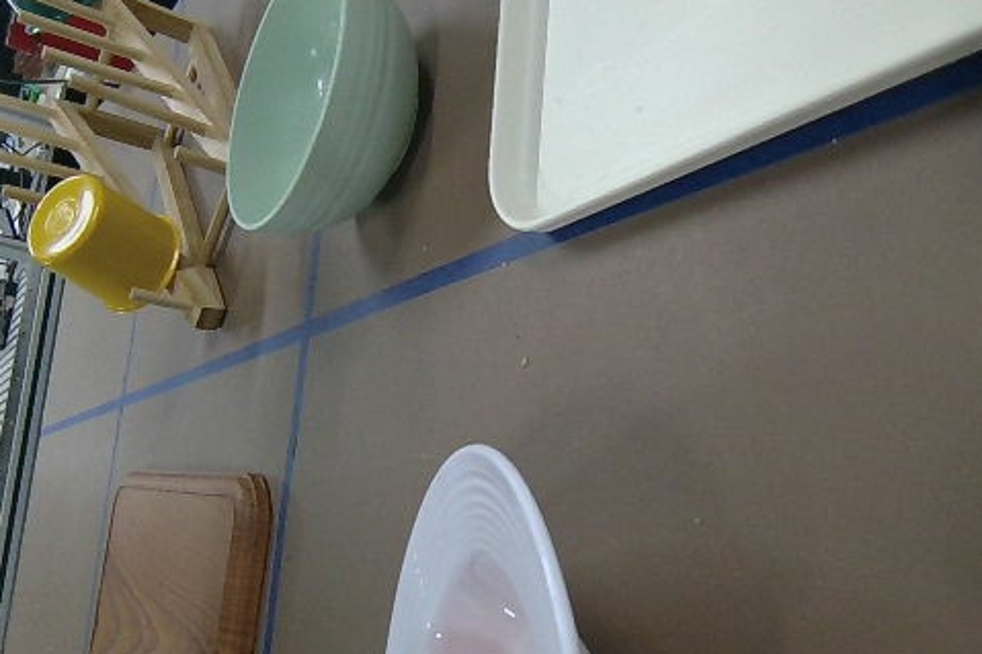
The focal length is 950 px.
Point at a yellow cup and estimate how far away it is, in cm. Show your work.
Pixel: (91, 234)
Edge pixels: (80, 284), (130, 199)
Size in pixels = sqrt((130 - 80)^2 + (284 - 199)^2) = 99 px
True size ≈ 6.4 cm
Depth = focal length * true size / size in pixels = 950 * 6.4 / 99 = 61.4 cm
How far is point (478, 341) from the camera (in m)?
0.37
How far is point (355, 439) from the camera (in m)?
0.44
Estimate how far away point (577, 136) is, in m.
0.33
